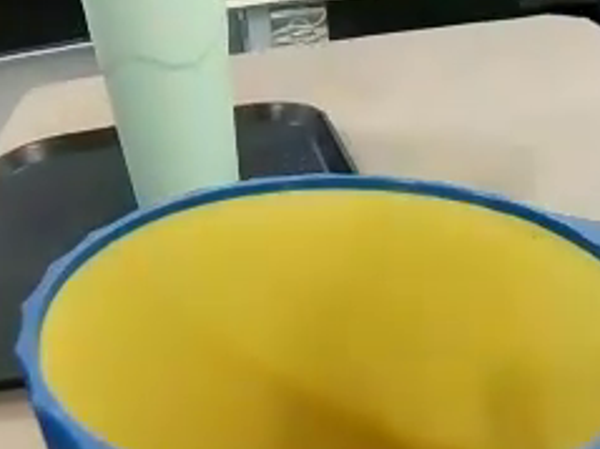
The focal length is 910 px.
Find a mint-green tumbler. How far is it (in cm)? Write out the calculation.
Location: (156, 8)
Endpoints: (108, 90), (227, 57)
Size in the image = sqrt((227 - 108)^2 + (90 - 57)^2) = 123 px
Physical size ≈ 7.2 cm
Distance from the camera = focal length * physical size / size in the image = 910 * 7.2 / 123 = 53.3 cm
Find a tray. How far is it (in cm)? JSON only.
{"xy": [43, 196], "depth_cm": 61.5}
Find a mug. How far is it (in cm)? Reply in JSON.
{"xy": [345, 410], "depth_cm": 14.1}
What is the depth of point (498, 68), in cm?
79.6
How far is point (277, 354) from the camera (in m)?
0.137
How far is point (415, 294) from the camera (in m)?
0.133
